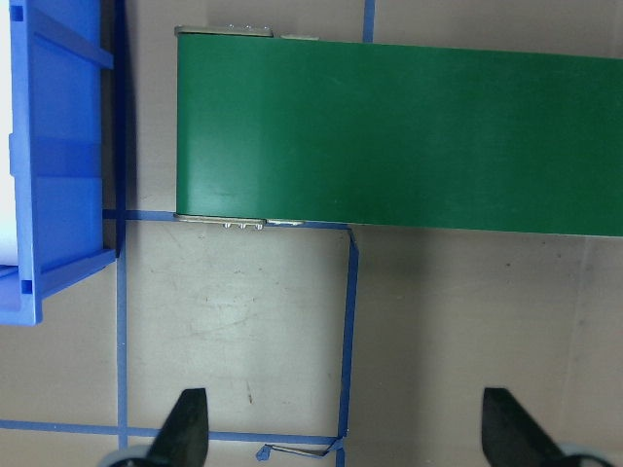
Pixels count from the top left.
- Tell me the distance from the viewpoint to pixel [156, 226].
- Looks like 45.9 cm.
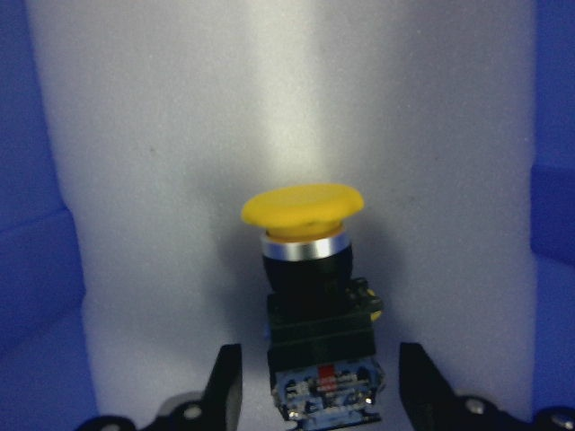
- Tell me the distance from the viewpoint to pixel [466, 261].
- Looks like 17.5 cm.
